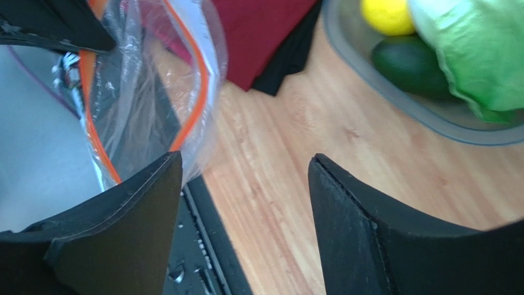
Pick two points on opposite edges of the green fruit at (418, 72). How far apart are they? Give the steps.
Physical span ≈ 9.1 cm
Endpoints: (383, 39), (447, 99)
Span in the image = √((447 − 383)² + (99 − 39)²) = 88 px
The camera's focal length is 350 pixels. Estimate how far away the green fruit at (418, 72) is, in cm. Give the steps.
Depth = focal length × physical span / span in the image = 350 × 9.1 / 88 = 36.2 cm
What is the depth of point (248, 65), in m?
0.462
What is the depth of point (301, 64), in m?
0.455
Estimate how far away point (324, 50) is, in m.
0.455
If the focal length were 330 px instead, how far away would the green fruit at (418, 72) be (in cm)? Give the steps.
Depth = focal length × physical span / span in the image = 330 × 9.1 / 88 = 34.1 cm
